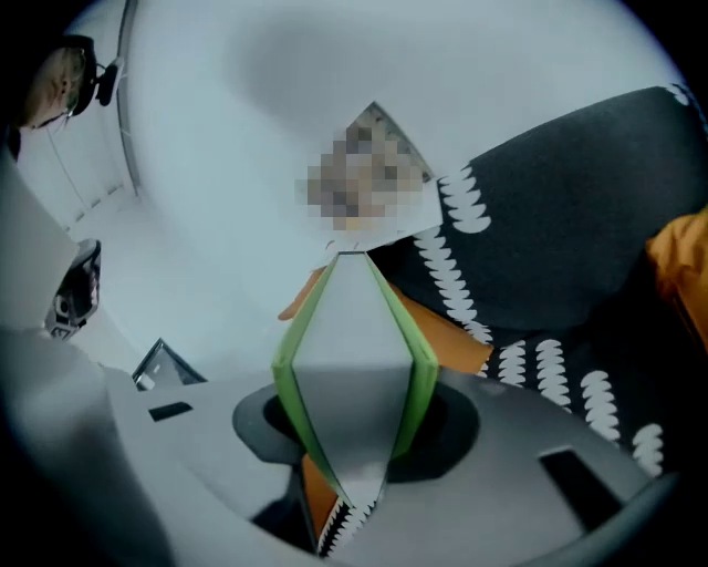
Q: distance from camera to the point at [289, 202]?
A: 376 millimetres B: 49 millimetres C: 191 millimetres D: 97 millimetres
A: A
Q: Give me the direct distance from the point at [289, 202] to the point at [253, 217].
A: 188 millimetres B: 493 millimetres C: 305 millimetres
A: A
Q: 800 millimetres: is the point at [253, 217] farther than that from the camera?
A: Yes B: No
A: B
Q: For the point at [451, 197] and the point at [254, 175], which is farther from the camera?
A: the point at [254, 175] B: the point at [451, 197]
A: A
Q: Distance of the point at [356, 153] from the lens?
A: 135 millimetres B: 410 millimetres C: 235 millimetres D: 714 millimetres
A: C
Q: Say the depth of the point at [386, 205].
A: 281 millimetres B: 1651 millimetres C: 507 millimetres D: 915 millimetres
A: A
